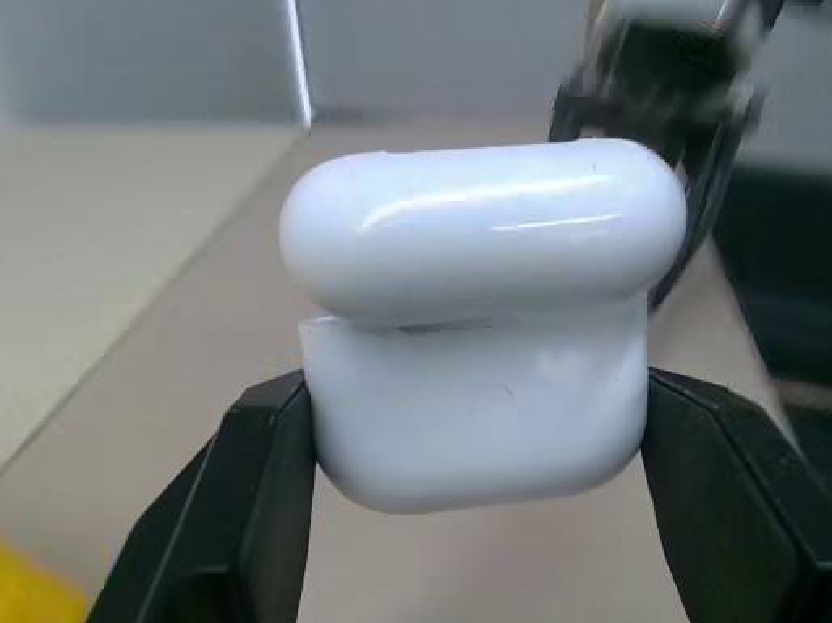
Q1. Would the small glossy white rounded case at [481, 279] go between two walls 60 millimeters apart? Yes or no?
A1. yes

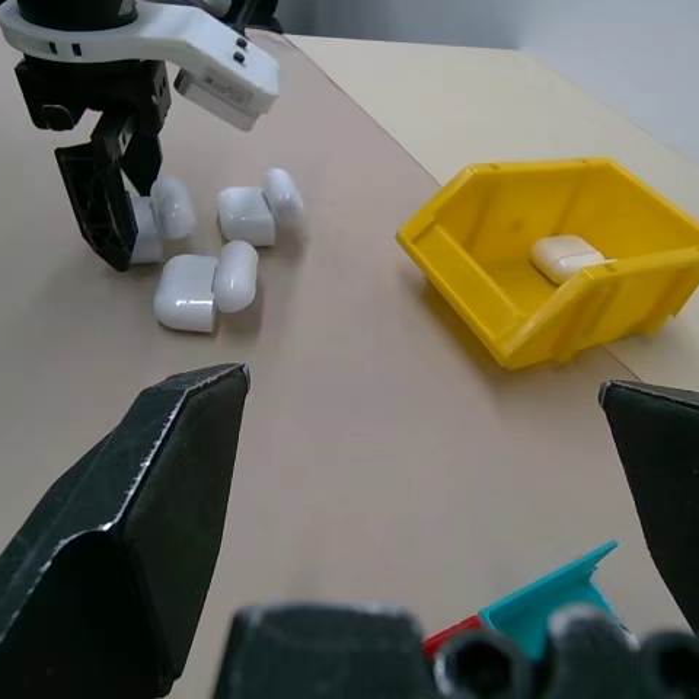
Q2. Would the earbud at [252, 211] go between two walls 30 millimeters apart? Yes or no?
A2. no

